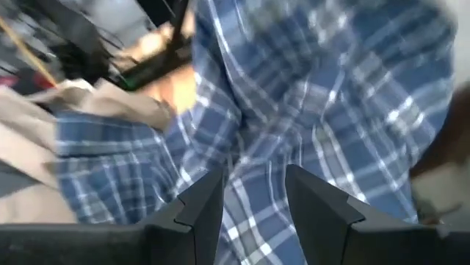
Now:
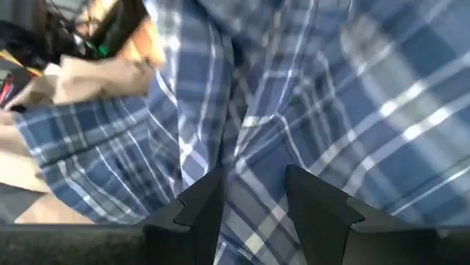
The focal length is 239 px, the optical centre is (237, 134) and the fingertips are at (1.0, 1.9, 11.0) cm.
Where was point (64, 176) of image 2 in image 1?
[70, 171]
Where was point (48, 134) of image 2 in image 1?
[74, 134]
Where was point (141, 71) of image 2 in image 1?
[160, 110]
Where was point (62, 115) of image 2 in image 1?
[92, 123]
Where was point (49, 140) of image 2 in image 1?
[72, 139]
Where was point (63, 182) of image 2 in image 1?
[68, 176]
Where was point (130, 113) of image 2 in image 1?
[139, 139]
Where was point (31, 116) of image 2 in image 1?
[66, 116]
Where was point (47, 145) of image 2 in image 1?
[68, 142]
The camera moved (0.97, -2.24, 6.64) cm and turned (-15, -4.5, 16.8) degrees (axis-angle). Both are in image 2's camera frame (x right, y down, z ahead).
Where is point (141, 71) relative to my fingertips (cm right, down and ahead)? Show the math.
In image 1: (160, 110)
Lens distortion: small
Corrected for the turn = (160, 110) rotated by (15, 4.5, -16.8) degrees = (164, 68)
Parallax in x = 164 − 141 = 23 px
Pixels from centre = 164 − 237 = -73 px
Depth = (focal length × move right − pixels from centre × move ahead) / parallax = (239 × 0.97 − (-73) × 6.64) / 23 = (231.83 − (-484.72)) / 23 = 716.55 / 23 = 31.2 cm
Right of the camera = (x − centre x) × depth / focal length = (141 − 237) × 31.2 / 239 = -12.5 cm
Down from the camera = (y − centre y) × depth / focal length = (71 − 134) × 31.2 / 239 = -8.2 cm
From the fingertips = (right, down, depth) − fingertips = (-12.5, -8.2, 31.2) − (1.0, 1.9, 11.0) = (-13.5, -10.1, 20.2) cm
Between the fingers? no
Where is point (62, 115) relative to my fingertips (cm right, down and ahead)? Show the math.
In image 1: (92, 123)
Lens distortion: small
Corrected for the turn = (92, 123) rotated by (15, 4.5, -16.8) degrees = (107, 101)
Parallax in x = 107 − 62 = 45 px
Pixels from centre = 107 − 237 = -130 px
Depth = (focal length × move right − pixels from centre × move ahead) / parallax = (239 × 0.97 − (-130) × 6.64) / 45 = (231.83 − (-863.2)) / 45 = 1095.03 / 45 = 24.3 cm
Right of the camera ≈ -18.0 cm
Down from the camera ≈ -1.9 cm
From the fingertips = (right, down, depth) − fingertips = (-18.0, -1.9, 24.3) − (1.0, 1.9, 11.0) = (-19.0, -3.8, 13.3) cm
Between the fingers? no
